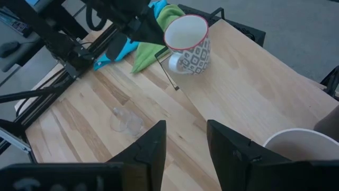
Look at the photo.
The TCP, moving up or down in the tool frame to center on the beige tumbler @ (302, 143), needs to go 6 cm down.
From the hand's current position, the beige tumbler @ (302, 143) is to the right.
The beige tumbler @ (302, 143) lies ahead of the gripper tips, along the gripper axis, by 7 cm.
